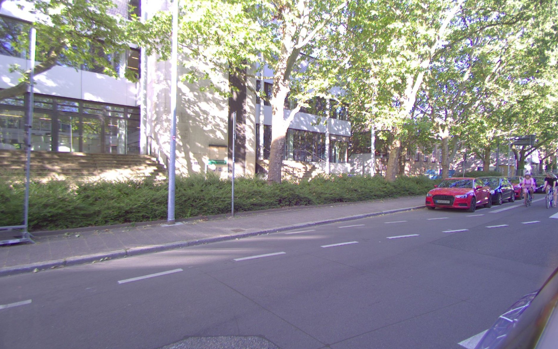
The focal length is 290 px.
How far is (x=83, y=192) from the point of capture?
795 cm

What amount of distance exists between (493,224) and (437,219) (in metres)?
1.53

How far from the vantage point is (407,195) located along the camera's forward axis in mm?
17114

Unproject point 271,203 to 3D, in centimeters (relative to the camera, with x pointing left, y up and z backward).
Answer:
(26, -99, -1061)

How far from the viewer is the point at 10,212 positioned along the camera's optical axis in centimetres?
607

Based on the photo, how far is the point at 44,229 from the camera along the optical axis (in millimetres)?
6469

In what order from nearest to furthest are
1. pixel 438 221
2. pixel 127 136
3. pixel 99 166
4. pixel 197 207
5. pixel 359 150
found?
pixel 197 207
pixel 438 221
pixel 99 166
pixel 127 136
pixel 359 150

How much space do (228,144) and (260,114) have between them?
408cm

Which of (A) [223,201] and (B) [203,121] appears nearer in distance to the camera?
(A) [223,201]

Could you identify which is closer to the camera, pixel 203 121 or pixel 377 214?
pixel 377 214

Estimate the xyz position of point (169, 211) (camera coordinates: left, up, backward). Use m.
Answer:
(2.98, -0.96, -7.93)

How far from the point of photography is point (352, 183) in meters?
15.1

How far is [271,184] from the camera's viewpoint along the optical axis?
36.2 ft

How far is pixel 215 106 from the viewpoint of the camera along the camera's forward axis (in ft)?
58.4

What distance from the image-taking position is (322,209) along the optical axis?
1146 cm

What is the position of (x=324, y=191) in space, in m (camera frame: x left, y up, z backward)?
(-1.97, -0.73, -12.89)

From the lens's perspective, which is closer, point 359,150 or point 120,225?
point 120,225

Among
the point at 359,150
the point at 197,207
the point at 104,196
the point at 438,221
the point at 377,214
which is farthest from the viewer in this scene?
the point at 359,150

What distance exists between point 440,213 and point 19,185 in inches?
524

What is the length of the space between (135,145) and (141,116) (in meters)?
6.20

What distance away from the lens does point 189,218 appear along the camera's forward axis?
8.47 m

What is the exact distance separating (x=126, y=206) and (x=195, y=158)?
9755 millimetres

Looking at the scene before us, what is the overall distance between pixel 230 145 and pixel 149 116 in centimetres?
500
